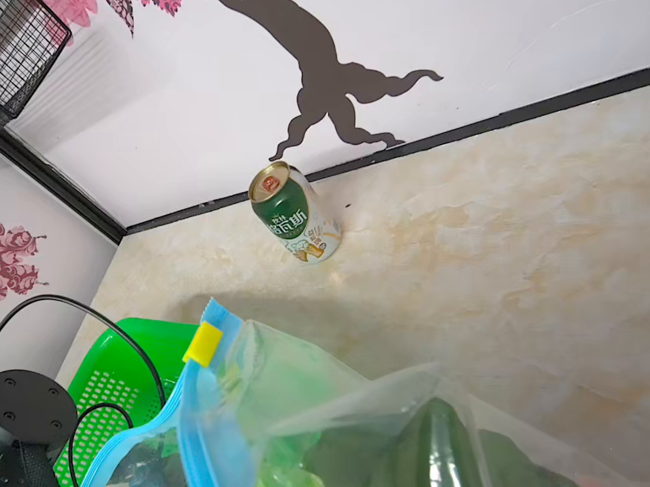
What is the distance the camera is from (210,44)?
53.9 cm

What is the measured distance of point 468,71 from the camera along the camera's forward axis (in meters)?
0.53

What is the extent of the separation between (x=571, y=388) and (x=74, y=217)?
0.87m

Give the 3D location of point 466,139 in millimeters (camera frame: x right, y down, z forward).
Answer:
(145, -106, 526)

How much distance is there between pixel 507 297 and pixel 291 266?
0.24m

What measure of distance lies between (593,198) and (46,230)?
0.85m

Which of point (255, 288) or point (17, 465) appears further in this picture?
point (255, 288)

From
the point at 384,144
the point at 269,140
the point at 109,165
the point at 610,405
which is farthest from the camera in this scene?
the point at 109,165

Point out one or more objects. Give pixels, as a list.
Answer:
- yellow slider (202, 342)

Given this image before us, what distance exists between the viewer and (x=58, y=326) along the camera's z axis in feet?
2.48

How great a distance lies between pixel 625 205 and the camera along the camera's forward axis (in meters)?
0.40

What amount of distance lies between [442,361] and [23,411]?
0.32 metres

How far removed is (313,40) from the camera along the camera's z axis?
1.718 feet

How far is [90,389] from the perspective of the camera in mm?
488

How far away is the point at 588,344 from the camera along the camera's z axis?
0.35m

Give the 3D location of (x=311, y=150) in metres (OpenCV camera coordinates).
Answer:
(-0.028, -0.126, 0.636)

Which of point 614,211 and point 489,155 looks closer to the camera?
point 614,211

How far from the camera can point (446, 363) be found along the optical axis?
38.9 cm
